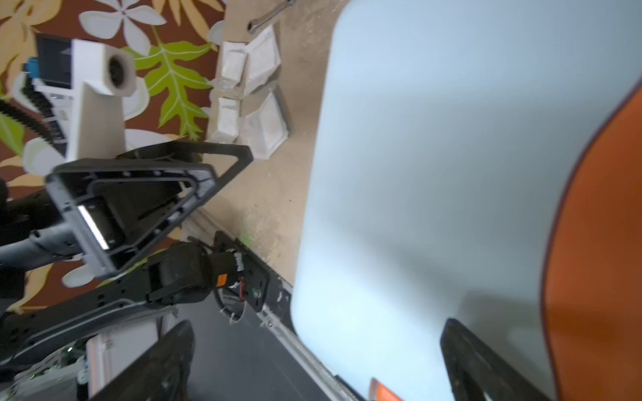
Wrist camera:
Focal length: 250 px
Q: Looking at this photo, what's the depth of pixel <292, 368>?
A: From the viewpoint of this photo, pixel <292, 368> is 15.6 in away.
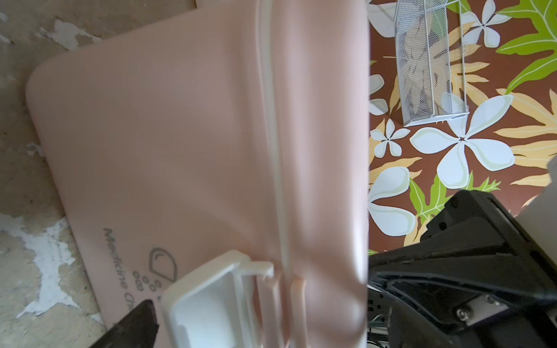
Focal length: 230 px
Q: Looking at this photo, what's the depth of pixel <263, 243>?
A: From the viewpoint of this photo, pixel <263, 243> is 3.4 in away.
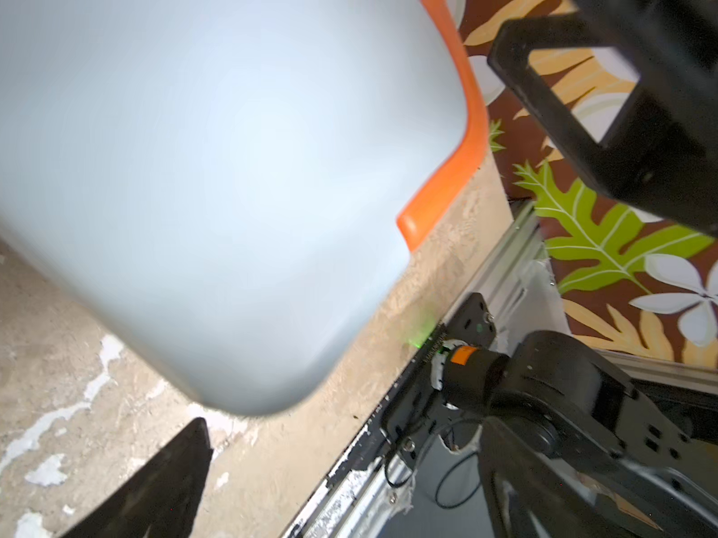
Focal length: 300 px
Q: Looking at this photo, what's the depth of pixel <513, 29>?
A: From the viewpoint of this photo, pixel <513, 29> is 4.6 in away.
